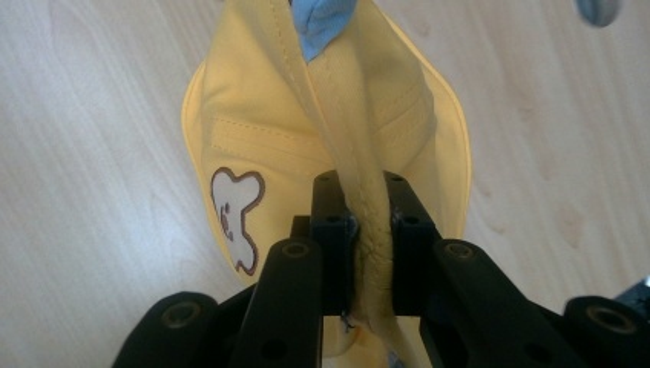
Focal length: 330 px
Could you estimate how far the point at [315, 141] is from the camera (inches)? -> about 5in
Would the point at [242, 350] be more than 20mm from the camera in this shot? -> yes
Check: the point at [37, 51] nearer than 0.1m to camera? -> no
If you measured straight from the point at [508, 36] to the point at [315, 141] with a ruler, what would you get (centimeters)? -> about 23cm
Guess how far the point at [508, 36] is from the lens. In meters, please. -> about 0.27m
